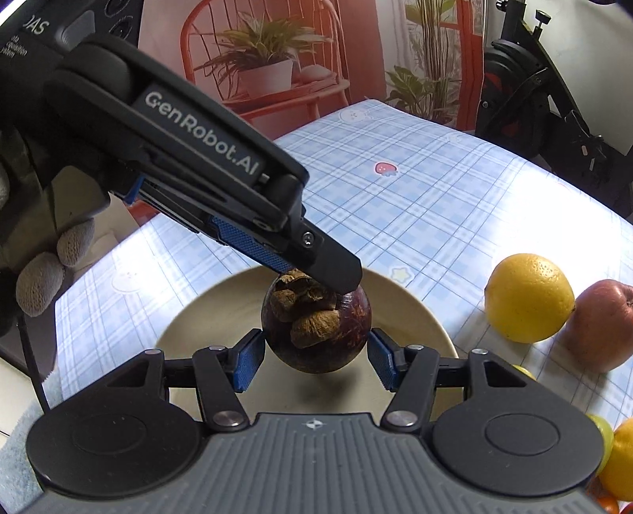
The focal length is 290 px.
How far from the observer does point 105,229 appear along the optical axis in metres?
1.052

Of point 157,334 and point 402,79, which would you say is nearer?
point 157,334

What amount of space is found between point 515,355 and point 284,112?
76.3cm

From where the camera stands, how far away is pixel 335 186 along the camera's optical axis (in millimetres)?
299

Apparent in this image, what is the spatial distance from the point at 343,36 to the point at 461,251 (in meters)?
0.697

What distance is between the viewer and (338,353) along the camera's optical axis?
4.74 inches

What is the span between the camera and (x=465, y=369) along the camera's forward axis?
80 mm

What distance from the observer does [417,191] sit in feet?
0.895

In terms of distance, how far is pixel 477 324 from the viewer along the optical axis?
174 mm

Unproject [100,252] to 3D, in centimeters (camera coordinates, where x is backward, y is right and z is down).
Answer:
(-105.6, -93.9, -4.1)

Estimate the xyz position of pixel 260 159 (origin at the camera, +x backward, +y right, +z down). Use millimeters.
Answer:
(-69, -13, -25)

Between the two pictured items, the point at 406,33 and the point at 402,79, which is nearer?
the point at 406,33

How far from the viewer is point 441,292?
0.196 meters

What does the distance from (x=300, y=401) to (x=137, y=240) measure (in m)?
0.273

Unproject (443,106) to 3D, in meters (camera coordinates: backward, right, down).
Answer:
(-0.809, 0.432, -0.512)

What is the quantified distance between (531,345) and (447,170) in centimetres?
20.9

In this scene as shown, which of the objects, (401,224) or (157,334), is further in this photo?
(401,224)

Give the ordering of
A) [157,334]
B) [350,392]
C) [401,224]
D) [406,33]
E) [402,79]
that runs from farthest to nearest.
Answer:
[402,79] → [406,33] → [401,224] → [157,334] → [350,392]

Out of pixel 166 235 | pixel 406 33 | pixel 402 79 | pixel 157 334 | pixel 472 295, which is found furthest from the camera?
pixel 402 79

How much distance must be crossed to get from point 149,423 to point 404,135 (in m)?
0.400

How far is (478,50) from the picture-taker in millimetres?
664

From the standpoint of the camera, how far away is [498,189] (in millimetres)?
257

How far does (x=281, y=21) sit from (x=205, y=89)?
0.256 metres
